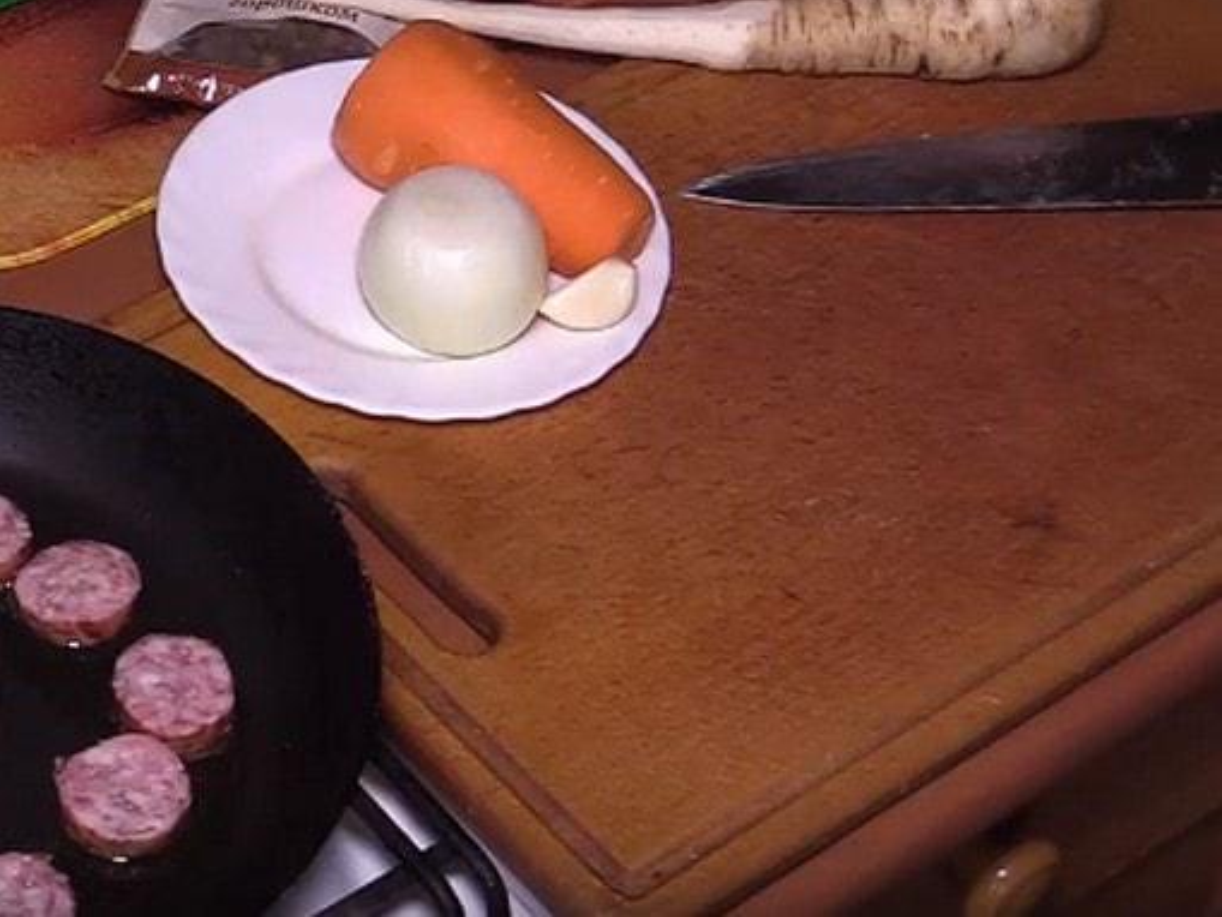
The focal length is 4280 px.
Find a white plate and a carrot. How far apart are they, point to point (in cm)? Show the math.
White plate: at (303, 272), depth ≈ 139.4 cm
Carrot: at (488, 135), depth ≈ 139.0 cm
Difference across the image ≈ 7.5 cm
Depth difference = 139.4 − 139.0 = 0.4 cm
Total distance = √(difference across the image² + depth difference²) = √(7.5² + 0.4²) = 7.5 cm
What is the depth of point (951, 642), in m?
1.29
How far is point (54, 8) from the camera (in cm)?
149.8
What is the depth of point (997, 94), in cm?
147.7
